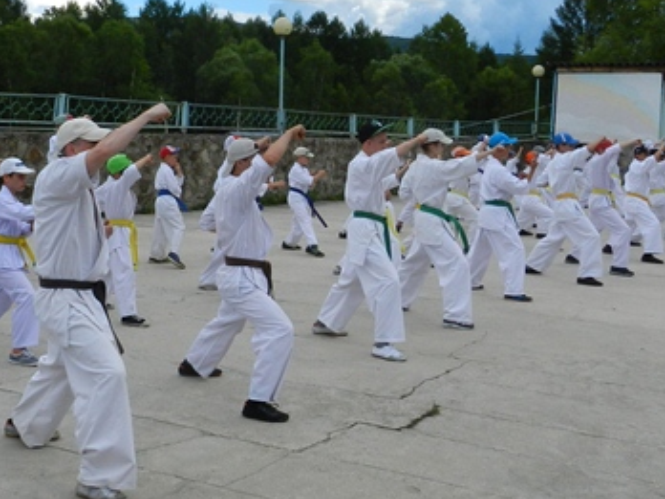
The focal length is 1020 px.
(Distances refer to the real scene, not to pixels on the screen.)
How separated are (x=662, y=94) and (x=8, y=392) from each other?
1118 inches

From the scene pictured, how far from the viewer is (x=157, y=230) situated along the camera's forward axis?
13.0 metres

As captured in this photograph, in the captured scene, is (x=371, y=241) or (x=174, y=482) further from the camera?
(x=371, y=241)

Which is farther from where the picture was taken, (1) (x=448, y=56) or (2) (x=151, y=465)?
(1) (x=448, y=56)

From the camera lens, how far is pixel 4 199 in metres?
7.61

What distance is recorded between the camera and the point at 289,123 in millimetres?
24110

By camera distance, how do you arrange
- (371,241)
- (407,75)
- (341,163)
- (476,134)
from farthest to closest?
(407,75) → (476,134) → (341,163) → (371,241)

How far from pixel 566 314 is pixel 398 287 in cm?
312

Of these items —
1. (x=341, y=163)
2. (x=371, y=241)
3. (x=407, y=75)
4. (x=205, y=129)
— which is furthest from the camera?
(x=407, y=75)

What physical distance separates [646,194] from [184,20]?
50108mm

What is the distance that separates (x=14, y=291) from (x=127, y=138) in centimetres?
325

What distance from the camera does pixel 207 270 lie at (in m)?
10.9

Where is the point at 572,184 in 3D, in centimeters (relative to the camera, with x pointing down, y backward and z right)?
(-82, -1290, 297)

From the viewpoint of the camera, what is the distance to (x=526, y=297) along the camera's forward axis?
11.4m

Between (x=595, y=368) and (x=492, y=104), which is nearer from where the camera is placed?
(x=595, y=368)

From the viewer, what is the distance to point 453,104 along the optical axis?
63.5 meters

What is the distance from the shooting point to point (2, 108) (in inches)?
637

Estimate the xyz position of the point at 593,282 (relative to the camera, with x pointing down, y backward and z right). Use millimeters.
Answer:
(377, -12923, 3198)

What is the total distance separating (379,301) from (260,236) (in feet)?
5.42

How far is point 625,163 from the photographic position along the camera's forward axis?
2828 centimetres

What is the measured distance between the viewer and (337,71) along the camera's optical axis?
2487 inches

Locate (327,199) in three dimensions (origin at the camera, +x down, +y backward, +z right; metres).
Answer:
(-1.24, -25.17, -0.13)

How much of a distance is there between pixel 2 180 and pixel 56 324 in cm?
310
